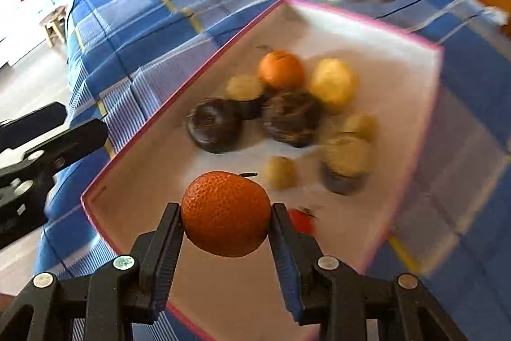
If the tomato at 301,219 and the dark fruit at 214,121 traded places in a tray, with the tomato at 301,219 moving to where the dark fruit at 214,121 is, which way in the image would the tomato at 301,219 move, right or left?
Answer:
left
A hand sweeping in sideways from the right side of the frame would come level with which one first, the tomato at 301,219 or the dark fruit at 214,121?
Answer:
the tomato
